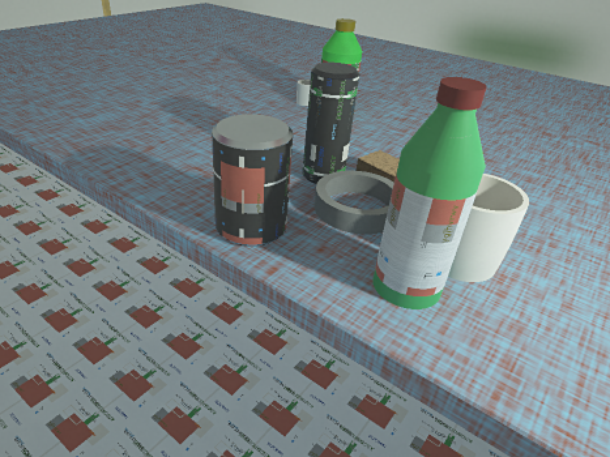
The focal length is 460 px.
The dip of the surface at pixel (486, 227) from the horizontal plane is 89 degrees.
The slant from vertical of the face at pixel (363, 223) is 0 degrees.
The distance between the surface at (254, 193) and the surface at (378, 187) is 0.183 m.
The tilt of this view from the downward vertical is 56 degrees.
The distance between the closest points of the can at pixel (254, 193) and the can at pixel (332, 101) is 0.083 m.
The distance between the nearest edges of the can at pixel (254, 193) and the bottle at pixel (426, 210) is 0.100 m.
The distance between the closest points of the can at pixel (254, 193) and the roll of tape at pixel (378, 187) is 0.040 m.
